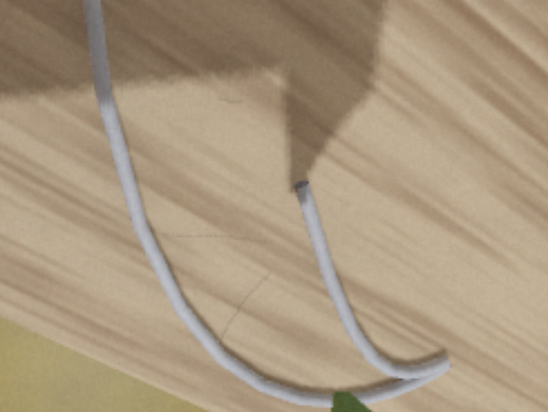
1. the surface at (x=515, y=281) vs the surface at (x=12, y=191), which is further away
The surface at (x=515, y=281).
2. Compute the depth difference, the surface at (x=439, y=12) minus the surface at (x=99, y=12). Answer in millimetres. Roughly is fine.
30 mm.
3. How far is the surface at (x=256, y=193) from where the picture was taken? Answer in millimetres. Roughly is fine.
191 mm.
